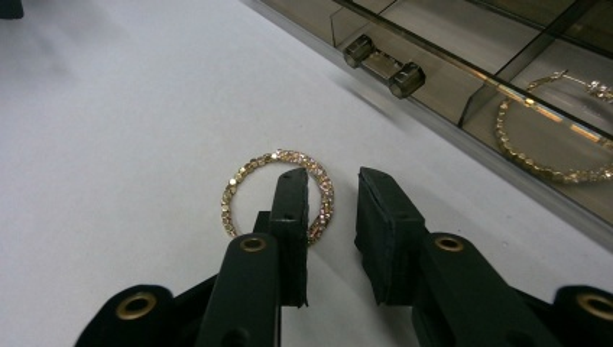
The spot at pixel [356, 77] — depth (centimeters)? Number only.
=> 15
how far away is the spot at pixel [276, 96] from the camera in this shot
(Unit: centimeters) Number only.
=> 15
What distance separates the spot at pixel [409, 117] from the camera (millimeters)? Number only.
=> 130
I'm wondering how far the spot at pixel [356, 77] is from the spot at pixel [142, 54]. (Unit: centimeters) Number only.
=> 13
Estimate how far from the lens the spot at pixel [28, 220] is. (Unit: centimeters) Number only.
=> 14
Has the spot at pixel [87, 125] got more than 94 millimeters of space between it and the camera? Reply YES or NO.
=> YES
